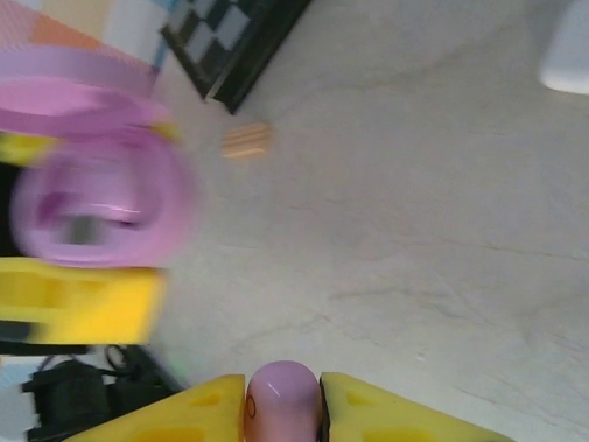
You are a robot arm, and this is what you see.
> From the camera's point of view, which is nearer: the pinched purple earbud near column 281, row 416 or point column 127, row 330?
Going with the pinched purple earbud near column 281, row 416.
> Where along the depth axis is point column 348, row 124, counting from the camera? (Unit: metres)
Its depth is about 0.419 m.
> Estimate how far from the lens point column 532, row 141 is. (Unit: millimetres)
About 312 mm from the camera.
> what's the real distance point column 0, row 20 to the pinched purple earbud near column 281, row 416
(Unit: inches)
It's about 26.7 in.
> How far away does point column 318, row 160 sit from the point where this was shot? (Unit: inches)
Approximately 17.1 in.
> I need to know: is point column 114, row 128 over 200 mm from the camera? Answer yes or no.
No
